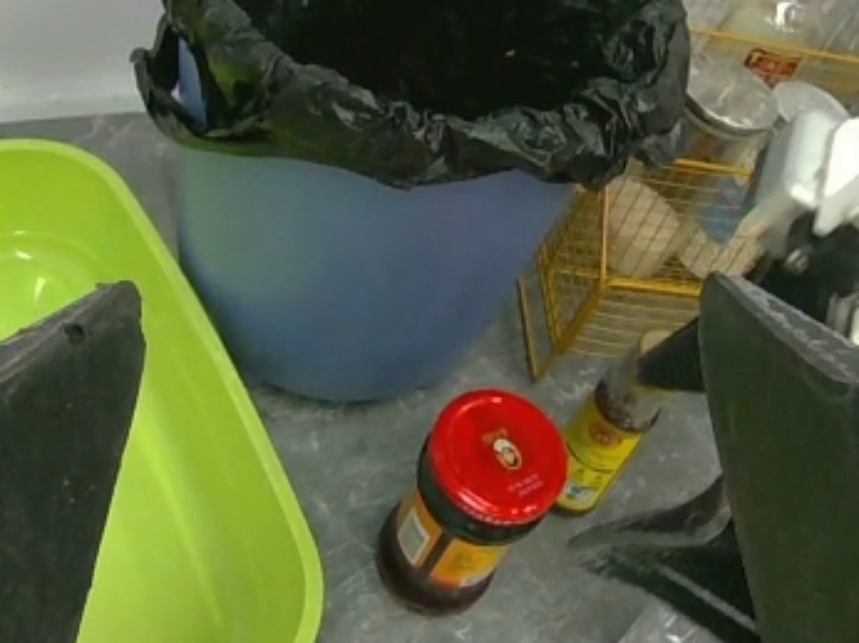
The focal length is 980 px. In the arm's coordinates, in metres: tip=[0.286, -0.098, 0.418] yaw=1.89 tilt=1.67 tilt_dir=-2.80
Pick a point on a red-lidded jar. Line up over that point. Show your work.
Red-lidded jar: pixel (492, 465)
Where the gripper would land: below the picture
Offset right in the picture ≈ 0.094 m
Offset up in the picture ≈ 0.137 m
Picture right, in the arm's axes = (cos(yaw), sin(yaw)) = (cos(1.89), sin(1.89)) = (-0.314, 0.949)
Picture up, in the arm's axes = (-sin(yaw), cos(yaw)) = (-0.949, -0.314)
Move = offset right · picture right + offset up · picture up = 0.094 · (-0.314, 0.949) + 0.137 · (-0.949, -0.314) = (-0.160, 0.046) m
Goal = tip + move = (0.286, -0.098) + (-0.160, 0.046) = (0.126, -0.052) m
Distance to move = √((-0.160)² + 0.046²) = 0.166 m
Lined up to begin with (within 0.02 m)? 0.166 ≥ 0.02, so no
